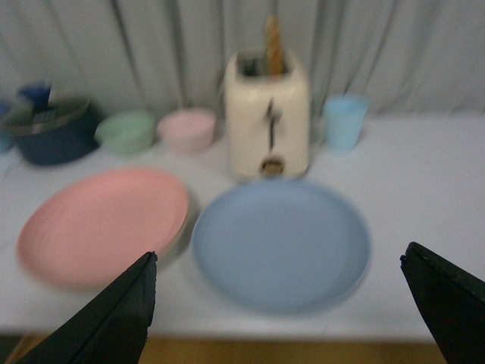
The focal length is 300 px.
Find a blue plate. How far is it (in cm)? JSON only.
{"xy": [282, 244], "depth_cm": 40.1}
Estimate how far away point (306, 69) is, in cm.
58.2
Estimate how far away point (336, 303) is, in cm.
33.7
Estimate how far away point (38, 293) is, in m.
0.377
